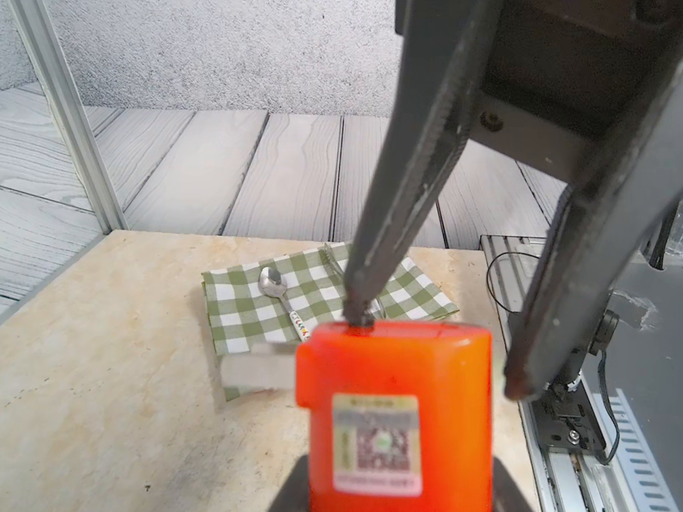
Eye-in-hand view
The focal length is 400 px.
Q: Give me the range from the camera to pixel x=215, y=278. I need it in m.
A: 0.588 meters.
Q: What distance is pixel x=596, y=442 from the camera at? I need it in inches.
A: 15.4 inches.
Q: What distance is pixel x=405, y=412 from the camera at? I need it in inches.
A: 2.6 inches.
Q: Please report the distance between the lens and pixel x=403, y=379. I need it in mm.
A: 66 millimeters.
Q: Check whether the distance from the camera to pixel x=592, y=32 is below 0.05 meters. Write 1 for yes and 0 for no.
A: 0
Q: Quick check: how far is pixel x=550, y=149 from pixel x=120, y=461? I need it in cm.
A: 47.0 centimeters.
